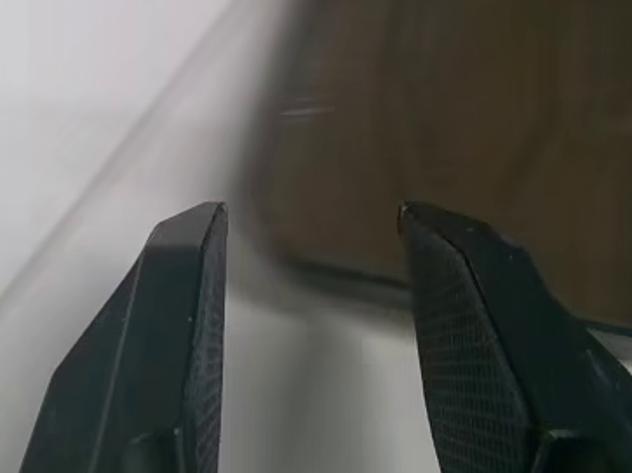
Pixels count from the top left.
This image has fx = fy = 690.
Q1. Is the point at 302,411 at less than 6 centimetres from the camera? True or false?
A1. False

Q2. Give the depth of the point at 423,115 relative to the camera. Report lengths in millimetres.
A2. Roughly 147 millimetres

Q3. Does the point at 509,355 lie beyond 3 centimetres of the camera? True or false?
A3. True

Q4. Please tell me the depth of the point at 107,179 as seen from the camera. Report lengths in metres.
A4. Roughly 0.14 metres

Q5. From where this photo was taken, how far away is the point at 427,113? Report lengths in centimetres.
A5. Roughly 15 centimetres

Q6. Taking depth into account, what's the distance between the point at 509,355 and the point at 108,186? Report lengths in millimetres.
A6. Roughly 97 millimetres

